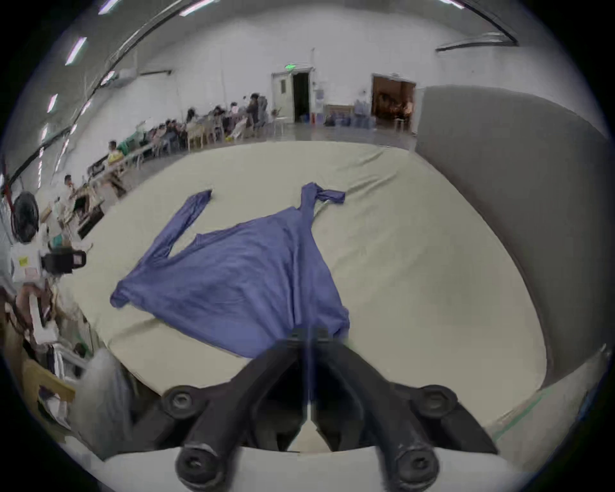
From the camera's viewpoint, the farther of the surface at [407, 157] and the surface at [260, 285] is the surface at [407, 157].
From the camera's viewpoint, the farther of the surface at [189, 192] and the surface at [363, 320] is the surface at [189, 192].
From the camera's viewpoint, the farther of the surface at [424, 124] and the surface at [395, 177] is the surface at [424, 124].
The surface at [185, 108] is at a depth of 5127 mm.
